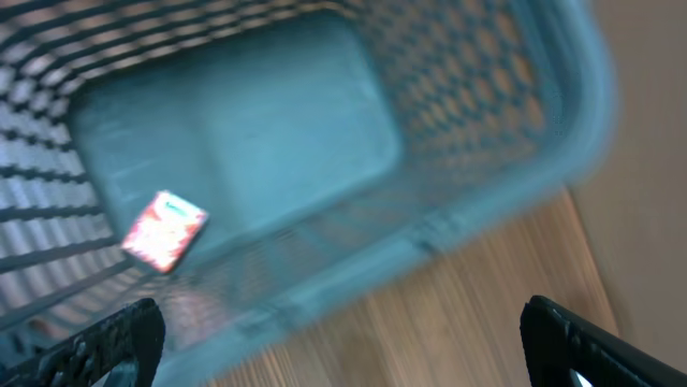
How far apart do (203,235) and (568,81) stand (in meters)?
0.372

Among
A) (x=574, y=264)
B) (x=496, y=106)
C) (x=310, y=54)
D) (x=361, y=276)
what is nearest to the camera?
(x=361, y=276)

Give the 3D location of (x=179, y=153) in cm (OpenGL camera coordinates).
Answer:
(-18.9, 4.7, -39.8)

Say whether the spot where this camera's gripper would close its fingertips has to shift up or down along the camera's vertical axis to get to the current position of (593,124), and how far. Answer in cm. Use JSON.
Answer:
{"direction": "up", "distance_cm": 7.9}

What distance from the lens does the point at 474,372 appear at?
0.507 m

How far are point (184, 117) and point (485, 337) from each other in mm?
512

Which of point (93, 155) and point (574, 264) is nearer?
point (93, 155)

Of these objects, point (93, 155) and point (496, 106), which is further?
point (93, 155)

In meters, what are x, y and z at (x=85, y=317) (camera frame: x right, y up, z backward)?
(-0.195, -0.093, -0.259)

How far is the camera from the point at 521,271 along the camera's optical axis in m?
0.543

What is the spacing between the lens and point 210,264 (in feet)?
1.192

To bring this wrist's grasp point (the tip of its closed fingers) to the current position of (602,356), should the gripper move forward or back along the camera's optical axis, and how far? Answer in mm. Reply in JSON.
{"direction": "back", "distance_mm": 29}

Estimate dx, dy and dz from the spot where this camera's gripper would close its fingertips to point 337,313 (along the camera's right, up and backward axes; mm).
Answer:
(-9, -125, -369)

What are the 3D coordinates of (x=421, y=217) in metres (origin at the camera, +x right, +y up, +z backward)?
(0.048, -0.015, -0.217)

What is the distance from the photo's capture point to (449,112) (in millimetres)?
354

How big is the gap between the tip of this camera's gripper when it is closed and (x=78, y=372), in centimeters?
5.8

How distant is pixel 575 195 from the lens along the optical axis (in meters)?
0.562

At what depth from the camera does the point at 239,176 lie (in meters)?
0.410

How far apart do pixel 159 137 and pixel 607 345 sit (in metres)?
0.430

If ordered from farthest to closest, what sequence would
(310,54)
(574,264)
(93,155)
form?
(574,264), (310,54), (93,155)

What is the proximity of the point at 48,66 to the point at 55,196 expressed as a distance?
0.411ft

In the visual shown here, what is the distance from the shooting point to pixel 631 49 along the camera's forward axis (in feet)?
1.348

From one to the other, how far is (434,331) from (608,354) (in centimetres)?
47.0

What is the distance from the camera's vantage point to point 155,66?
0.395 meters

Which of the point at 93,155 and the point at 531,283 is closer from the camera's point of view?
the point at 93,155

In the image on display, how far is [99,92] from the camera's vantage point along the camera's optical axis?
383mm

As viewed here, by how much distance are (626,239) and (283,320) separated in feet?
1.815
